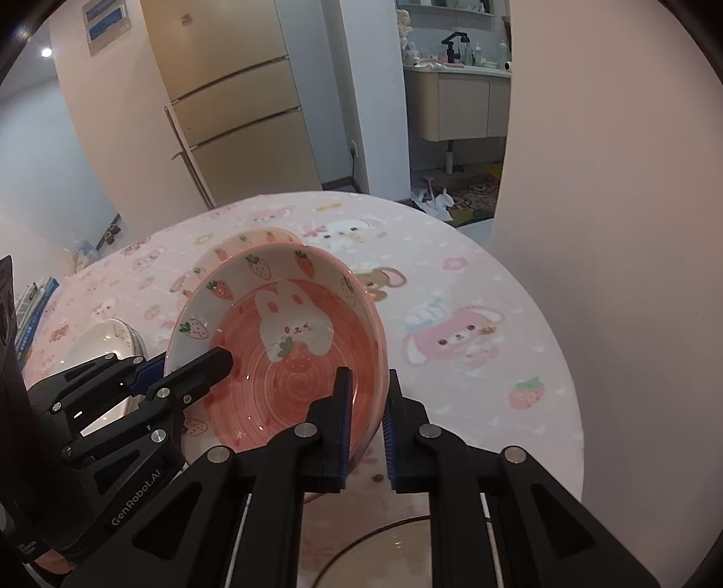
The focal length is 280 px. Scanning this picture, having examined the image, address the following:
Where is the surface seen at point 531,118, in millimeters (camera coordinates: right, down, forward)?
(224, -235, 270)

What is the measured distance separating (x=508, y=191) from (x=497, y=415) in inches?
14.09

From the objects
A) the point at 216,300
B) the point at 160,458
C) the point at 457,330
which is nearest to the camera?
the point at 160,458

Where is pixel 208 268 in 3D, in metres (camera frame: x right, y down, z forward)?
(-0.152, -0.026, 0.250)

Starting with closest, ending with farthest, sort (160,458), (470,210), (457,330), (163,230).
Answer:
1. (160,458)
2. (457,330)
3. (163,230)
4. (470,210)

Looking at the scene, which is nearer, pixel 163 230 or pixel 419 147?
pixel 163 230

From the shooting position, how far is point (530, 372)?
192 mm

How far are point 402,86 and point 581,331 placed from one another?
127.5cm

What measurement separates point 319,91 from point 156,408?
1782 millimetres

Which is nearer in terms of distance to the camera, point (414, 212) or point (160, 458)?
point (160, 458)

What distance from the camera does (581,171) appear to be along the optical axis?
0.742 ft

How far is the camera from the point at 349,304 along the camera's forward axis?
0.135m

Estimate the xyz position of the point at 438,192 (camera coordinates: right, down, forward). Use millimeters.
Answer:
(492, -656, 1683)

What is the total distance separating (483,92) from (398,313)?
1.510 meters

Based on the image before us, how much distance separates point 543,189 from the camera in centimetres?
30.6

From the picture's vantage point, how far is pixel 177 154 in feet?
3.721

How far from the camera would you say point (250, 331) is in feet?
0.526

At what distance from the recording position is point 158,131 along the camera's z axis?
113.8cm

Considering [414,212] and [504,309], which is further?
[414,212]

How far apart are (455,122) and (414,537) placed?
1609 mm

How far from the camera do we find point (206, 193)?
4.483 feet

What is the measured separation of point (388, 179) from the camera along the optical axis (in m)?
1.440

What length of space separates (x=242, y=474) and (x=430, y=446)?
5.3 centimetres
